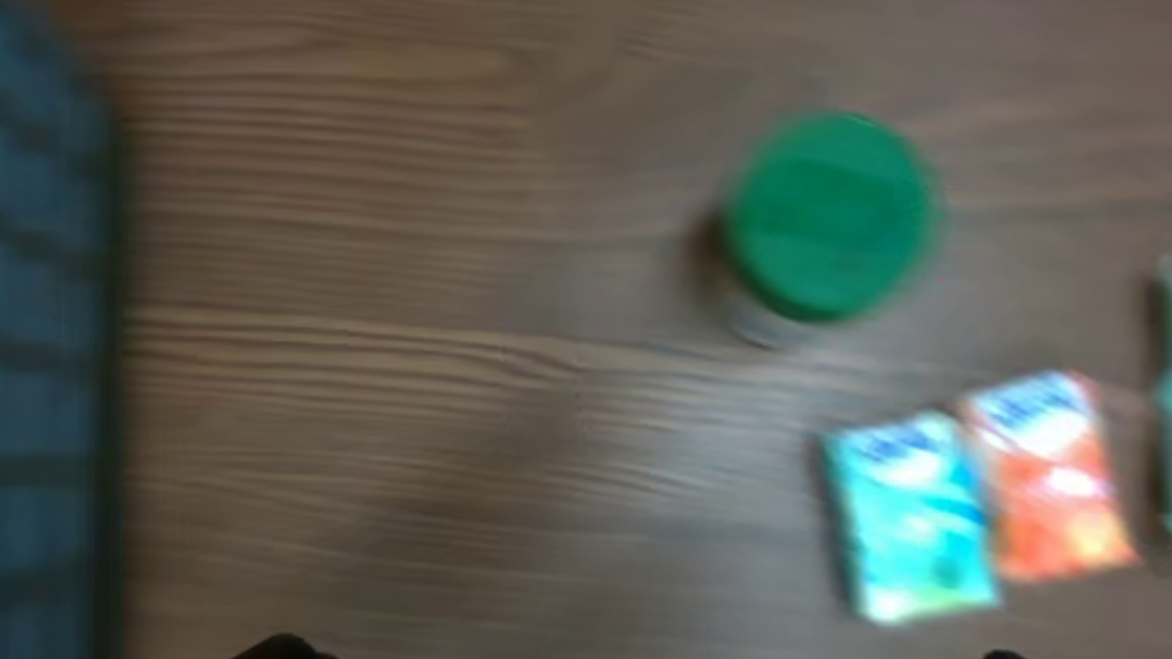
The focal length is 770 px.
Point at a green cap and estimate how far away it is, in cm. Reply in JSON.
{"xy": [834, 210], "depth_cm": 24.0}
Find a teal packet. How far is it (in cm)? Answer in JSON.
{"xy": [902, 478], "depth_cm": 29.0}
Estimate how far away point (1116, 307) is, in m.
0.326
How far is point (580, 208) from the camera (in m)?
0.324
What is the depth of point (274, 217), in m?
0.321
